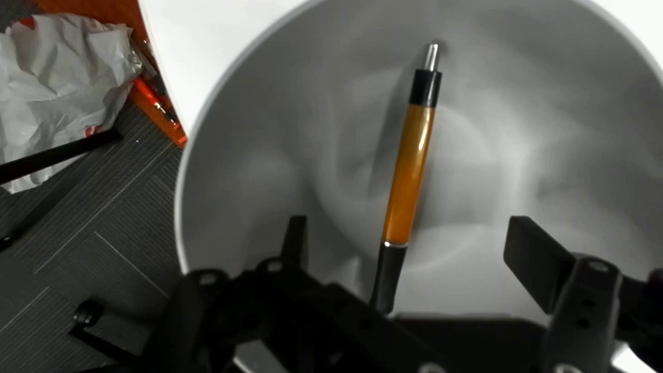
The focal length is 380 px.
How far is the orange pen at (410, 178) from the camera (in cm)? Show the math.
True size ≈ 1.3 cm
Endpoints: (393, 175), (421, 181)
Size in pixels = √((421 - 393)² + (181 - 175)²) = 29 px
Distance from the camera = focal length × true size / size in pixels = 380 × 1.3 / 29 = 17.0 cm
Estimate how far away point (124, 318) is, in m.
1.124
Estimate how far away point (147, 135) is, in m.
0.951
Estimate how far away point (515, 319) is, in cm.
9.5
